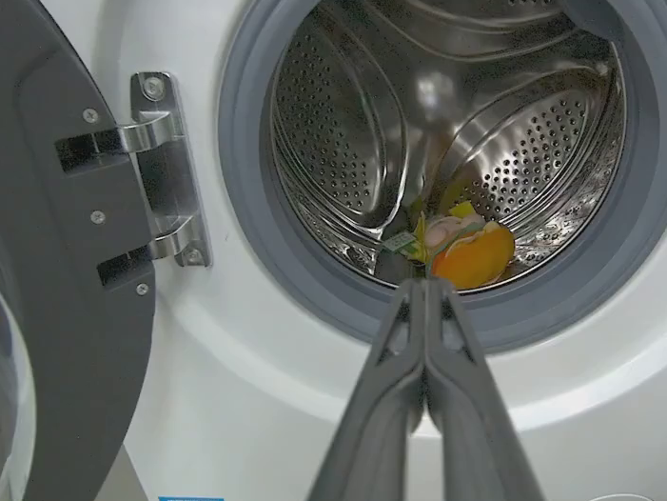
depth from camera for the spot at pixel 229,356

roughly 41.7 cm

depth from camera for the spot at pixel 323,293

roughly 39.4 cm

depth from camera for the spot at pixel 590,315

roughly 36.2 cm

depth from camera for the spot at pixel 66,494

roughly 32.6 cm

depth from camera for the spot at pixel 198,291

roughly 40.6 cm

depth from camera for the spot at pixel 241,477

roughly 48.0 cm

Kindly provide the distance between the spot at pixel 198,291 and the spot at pixel 241,477.

roughly 20.6 cm

What's the distance from my viewpoint to the spot at pixel 338,142?

roughly 42.5 cm

